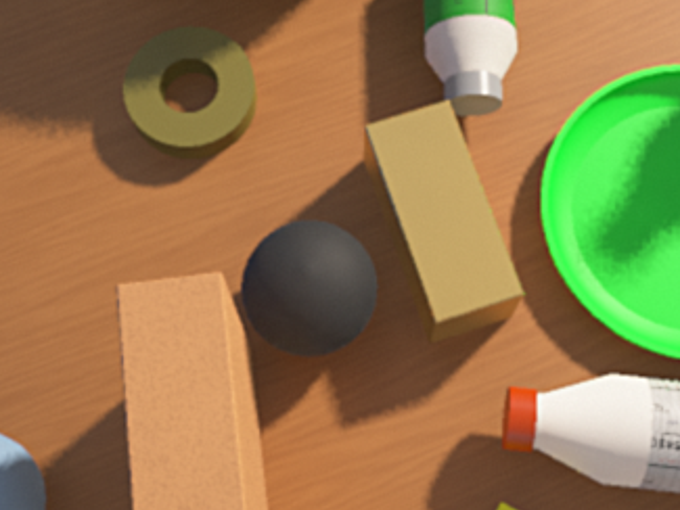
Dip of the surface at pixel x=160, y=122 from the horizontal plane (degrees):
0
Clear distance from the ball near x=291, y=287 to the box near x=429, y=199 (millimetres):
18
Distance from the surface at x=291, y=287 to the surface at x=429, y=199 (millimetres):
84
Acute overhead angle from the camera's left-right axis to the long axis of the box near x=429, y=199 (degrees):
72
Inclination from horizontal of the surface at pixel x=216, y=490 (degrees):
0
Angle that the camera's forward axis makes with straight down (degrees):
16
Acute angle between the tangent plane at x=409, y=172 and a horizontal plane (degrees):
0
